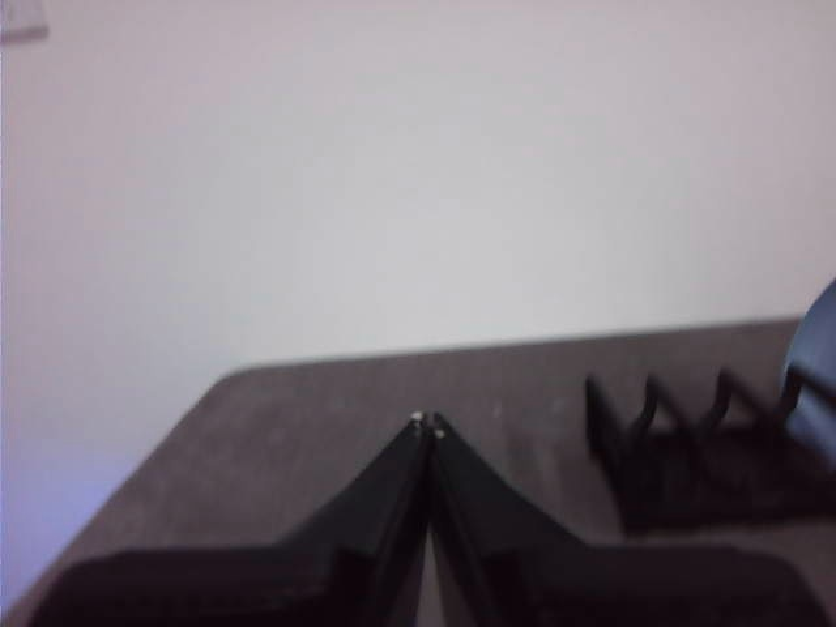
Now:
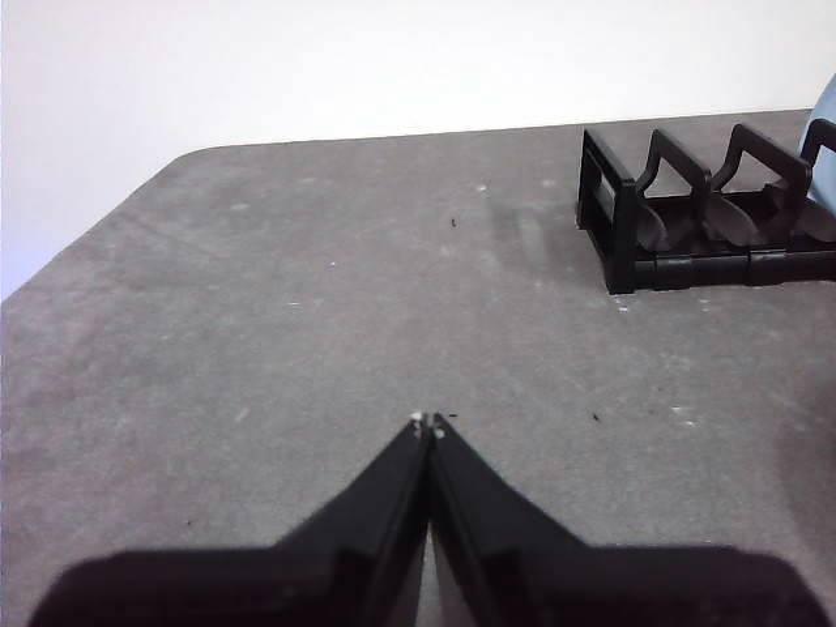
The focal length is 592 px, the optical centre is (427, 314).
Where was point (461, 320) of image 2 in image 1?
hidden
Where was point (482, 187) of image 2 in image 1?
[497, 411]
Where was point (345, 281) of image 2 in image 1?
hidden
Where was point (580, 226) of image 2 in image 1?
[591, 457]
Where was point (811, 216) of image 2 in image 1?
[802, 450]
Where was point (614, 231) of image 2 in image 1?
[622, 479]
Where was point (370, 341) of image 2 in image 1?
hidden
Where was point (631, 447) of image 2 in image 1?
out of view
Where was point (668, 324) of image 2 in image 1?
hidden
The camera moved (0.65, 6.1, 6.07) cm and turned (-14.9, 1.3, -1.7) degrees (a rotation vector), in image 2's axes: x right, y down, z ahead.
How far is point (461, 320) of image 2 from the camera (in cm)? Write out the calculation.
In image 1: hidden, so can't triangulate
Estimated depth: about 38.3 cm
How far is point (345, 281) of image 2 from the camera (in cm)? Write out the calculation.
In image 1: hidden, so can't triangulate
Estimated depth: about 43.5 cm
